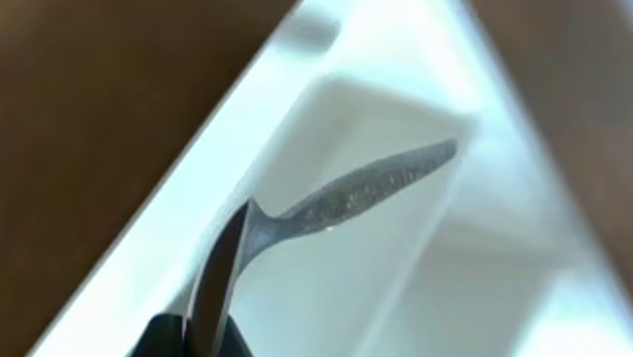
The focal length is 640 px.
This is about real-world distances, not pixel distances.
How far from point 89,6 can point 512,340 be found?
0.209 meters

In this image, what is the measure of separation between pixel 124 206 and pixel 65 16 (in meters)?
0.063

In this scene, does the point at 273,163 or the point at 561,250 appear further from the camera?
the point at 561,250

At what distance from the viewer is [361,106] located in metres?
0.255

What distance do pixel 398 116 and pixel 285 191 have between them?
0.174ft

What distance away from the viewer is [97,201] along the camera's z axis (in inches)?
7.61

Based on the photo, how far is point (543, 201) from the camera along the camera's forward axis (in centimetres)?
28.4

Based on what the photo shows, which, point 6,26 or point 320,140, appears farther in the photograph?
point 320,140

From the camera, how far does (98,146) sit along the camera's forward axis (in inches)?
7.56

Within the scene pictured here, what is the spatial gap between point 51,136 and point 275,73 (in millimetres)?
69

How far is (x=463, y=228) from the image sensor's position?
30.0cm

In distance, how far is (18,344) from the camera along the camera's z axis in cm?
17.9

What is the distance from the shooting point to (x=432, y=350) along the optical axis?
0.280 metres

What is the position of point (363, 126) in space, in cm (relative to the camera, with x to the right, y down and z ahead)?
(1.7, -2.0, 25.3)

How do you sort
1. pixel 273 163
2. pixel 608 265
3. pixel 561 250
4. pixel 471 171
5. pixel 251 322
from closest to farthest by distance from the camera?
pixel 251 322 → pixel 273 163 → pixel 471 171 → pixel 561 250 → pixel 608 265

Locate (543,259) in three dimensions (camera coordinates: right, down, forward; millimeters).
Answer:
(94, 33, 295)

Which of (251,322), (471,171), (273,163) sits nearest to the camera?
(251,322)

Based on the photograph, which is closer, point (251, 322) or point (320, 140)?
point (251, 322)

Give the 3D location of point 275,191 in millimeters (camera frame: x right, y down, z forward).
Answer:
(-16, 4, 237)

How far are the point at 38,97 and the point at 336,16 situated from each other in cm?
9.3

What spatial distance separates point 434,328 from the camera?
11.23 inches

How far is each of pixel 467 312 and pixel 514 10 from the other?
6.51 inches

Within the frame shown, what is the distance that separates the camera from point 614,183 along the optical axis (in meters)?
0.451
